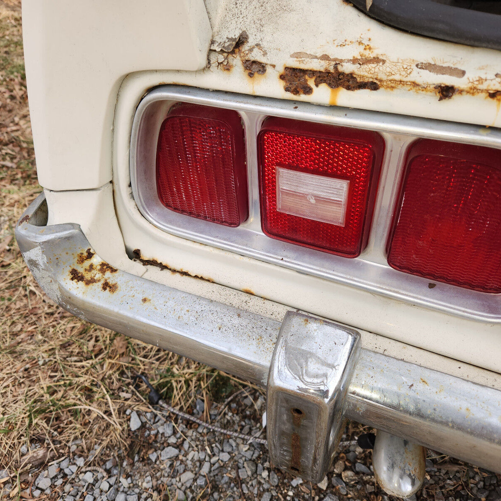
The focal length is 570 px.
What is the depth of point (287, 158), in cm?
50.3
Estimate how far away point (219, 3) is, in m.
0.487
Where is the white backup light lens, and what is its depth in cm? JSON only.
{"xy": [312, 196], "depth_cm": 51.6}
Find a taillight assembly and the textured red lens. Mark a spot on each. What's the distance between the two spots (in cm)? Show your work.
Taillight assembly: pixel (349, 199), depth ≈ 50.2 cm
Textured red lens: pixel (461, 216), depth ≈ 47.6 cm
Gap in the image plane ≈ 9.0 cm
Depth gap = 50.2 − 47.6 = 2.6 cm
Distance = √(gap in the image plane² + depth gap²) = √(9.0² + 2.6²) = 9.4 cm
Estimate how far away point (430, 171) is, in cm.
46.5
